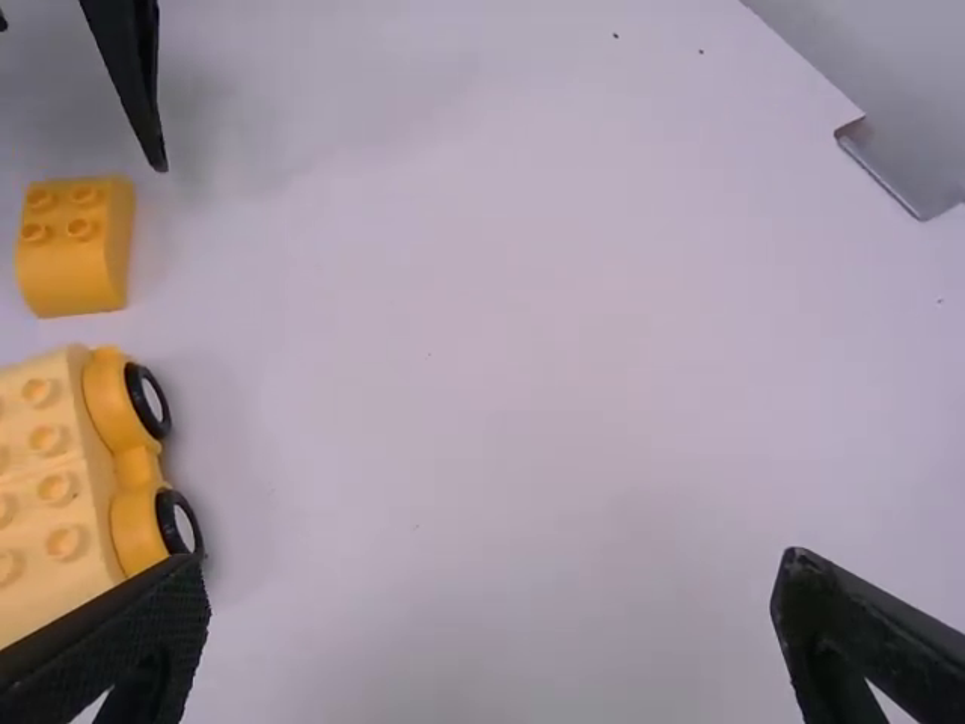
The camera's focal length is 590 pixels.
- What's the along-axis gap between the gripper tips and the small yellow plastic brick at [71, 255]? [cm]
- Approximately 14.5 centimeters.
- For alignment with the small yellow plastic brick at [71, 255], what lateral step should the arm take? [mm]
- 156 millimeters left.
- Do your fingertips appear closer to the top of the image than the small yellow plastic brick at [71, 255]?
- No.
